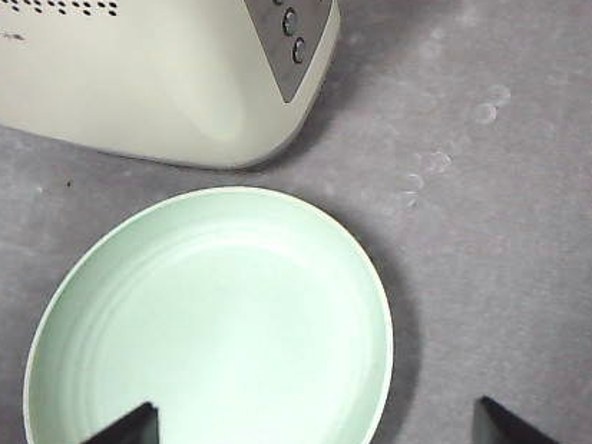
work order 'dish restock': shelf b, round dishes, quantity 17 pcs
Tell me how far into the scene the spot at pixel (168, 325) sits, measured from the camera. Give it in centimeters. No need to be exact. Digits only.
37

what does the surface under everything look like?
grey and mottled

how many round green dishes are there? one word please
one

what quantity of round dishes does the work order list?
17 pcs

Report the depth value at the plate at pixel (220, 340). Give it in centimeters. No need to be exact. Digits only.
36

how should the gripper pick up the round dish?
grip it by the rim

